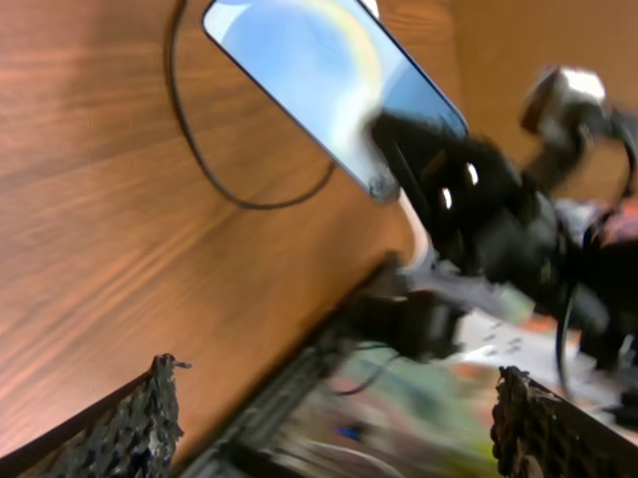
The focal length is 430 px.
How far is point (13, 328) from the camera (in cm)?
30.2
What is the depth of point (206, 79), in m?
0.419
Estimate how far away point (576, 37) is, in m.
0.794
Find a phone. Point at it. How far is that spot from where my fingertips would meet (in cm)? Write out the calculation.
Where the fingertips would meet: pixel (338, 392), depth ≈ 9.5 cm
Phone: pixel (313, 47), depth ≈ 24.7 cm
Forward = object depth − fingertip depth = 24.7 − 9.5 = 15.2 cm
Right of the fingertips ≈ -1.6 cm
Down from the fingertips ≈ -14.4 cm
Distance = √(forward² + right² + down²) = √(15.2² + (-1.6)² + (-14.4)²) = 21.0 cm
